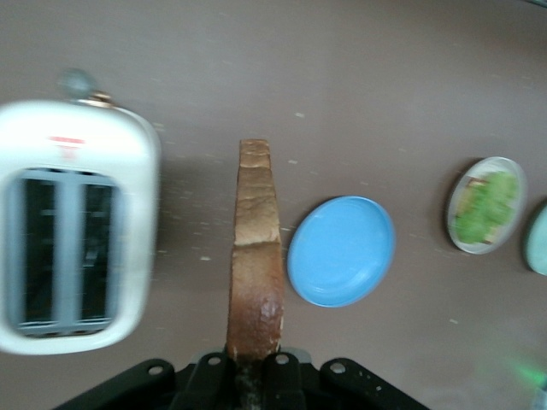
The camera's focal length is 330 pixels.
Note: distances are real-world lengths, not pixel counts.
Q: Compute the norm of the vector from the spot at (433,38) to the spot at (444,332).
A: 609 millimetres
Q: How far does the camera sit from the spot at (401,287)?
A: 655 millimetres
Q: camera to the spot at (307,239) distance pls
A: 541 millimetres
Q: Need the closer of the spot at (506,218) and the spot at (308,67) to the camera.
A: The spot at (308,67)
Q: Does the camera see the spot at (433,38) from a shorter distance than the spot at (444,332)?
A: Yes
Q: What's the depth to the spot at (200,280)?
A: 499 millimetres
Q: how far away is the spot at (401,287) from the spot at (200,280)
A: 397 millimetres
